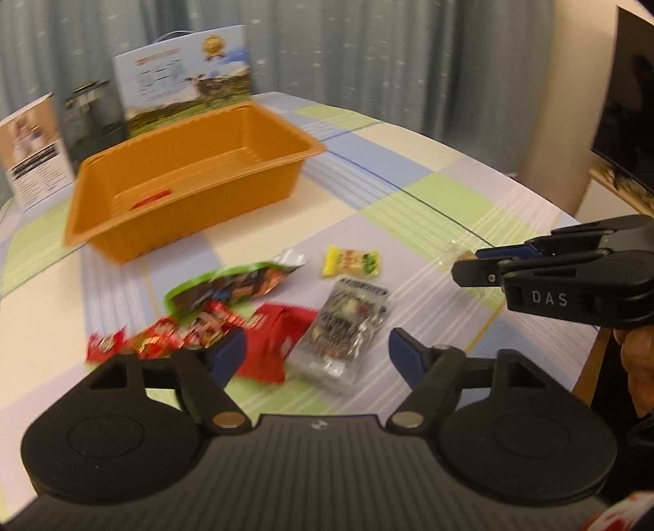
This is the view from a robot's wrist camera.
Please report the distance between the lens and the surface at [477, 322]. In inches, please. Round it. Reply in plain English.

The distance between the lens and the surface at [477, 322] is 8 inches.

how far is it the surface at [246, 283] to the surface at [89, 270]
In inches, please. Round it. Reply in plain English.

The surface at [246, 283] and the surface at [89, 270] sit about 8 inches from each other.

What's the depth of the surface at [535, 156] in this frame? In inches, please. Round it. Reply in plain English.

The depth of the surface at [535, 156] is 49 inches.

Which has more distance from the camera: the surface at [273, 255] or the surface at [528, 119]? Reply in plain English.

As for the surface at [528, 119] and the surface at [273, 255], the farther away is the surface at [528, 119].

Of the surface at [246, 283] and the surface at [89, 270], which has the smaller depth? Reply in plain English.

Of the surface at [246, 283] and the surface at [89, 270], the camera is closer to the surface at [246, 283].

